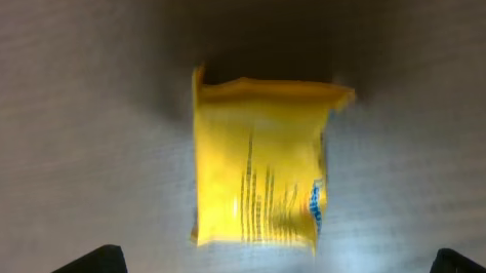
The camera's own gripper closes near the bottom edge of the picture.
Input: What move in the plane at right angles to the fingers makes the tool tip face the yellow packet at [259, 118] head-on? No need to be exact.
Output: 0 cm to the left / 3 cm up
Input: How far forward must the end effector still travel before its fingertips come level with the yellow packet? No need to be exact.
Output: Around 4 cm
